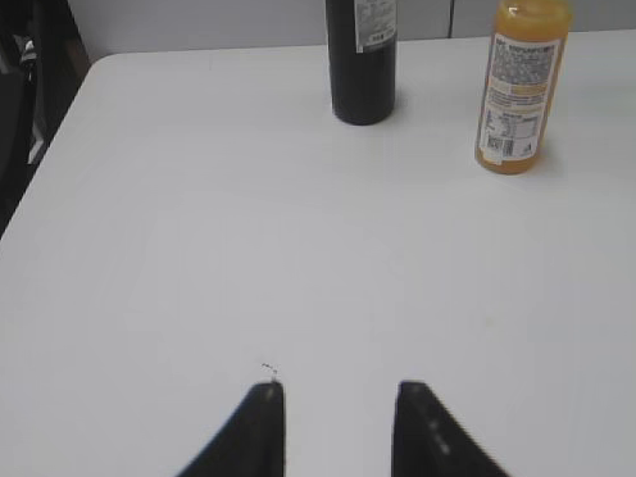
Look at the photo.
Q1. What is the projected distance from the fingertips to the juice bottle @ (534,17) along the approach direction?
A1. approx. 34.7cm

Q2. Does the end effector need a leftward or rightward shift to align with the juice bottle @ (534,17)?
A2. right

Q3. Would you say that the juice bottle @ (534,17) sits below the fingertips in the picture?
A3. no

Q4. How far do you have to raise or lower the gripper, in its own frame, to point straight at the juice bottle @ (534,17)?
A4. up: 7.8cm

